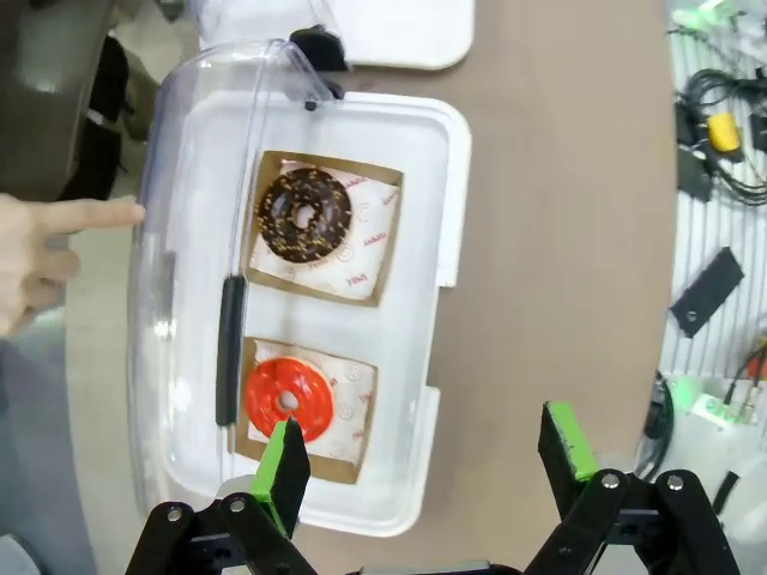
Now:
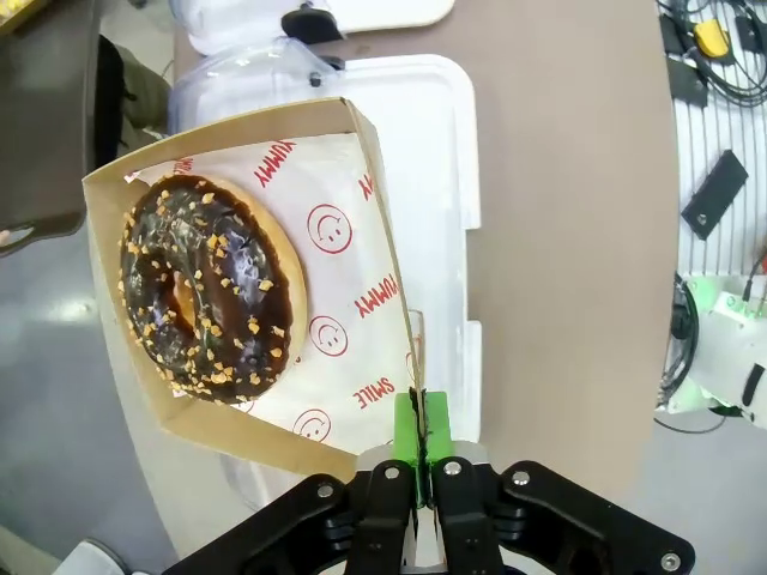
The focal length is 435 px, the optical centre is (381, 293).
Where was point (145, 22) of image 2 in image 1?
[172, 37]
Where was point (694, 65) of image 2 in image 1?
[702, 157]
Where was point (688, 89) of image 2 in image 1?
[694, 180]
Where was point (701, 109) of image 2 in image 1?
[704, 203]
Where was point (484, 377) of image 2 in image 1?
[435, 451]
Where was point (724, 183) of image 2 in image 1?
[718, 281]
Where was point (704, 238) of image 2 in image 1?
[690, 336]
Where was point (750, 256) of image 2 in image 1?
[736, 360]
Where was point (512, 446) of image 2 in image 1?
[454, 529]
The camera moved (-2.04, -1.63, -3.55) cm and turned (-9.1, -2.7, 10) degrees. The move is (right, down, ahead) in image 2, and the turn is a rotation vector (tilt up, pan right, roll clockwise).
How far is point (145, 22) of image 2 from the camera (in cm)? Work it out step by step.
In image 1: (172, 37)
Lens distortion: too large to triangulate
Depth ≈ 130.5 cm
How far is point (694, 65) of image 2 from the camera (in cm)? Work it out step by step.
In image 1: (702, 157)
Lens distortion: too large to triangulate
Depth ≈ 47.6 cm
